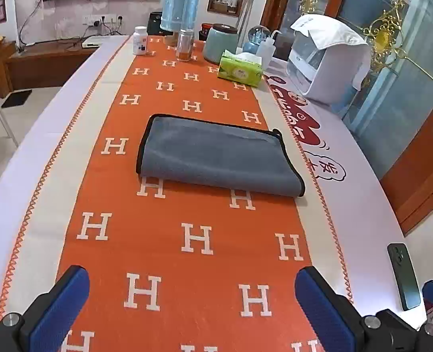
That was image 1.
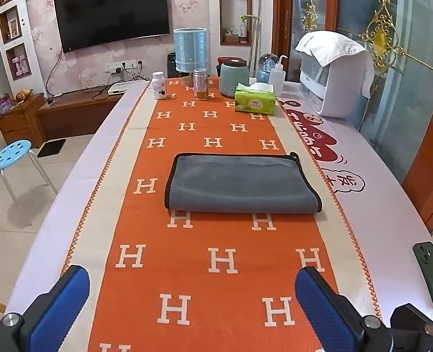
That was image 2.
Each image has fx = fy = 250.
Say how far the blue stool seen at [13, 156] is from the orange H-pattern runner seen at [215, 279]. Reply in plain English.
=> I get 148.3 centimeters.
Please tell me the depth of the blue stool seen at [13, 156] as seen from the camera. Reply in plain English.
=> Estimated at 112.2 centimeters.
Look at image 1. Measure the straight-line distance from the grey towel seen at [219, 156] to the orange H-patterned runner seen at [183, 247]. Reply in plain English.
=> Roughly 19.2 centimeters.
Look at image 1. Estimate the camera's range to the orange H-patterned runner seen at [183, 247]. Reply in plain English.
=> 32.8 centimeters or so.
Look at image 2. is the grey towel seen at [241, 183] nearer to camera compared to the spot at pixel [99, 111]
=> Yes.
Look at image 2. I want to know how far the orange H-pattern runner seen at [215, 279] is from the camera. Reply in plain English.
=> 34.6 centimeters, roughly.
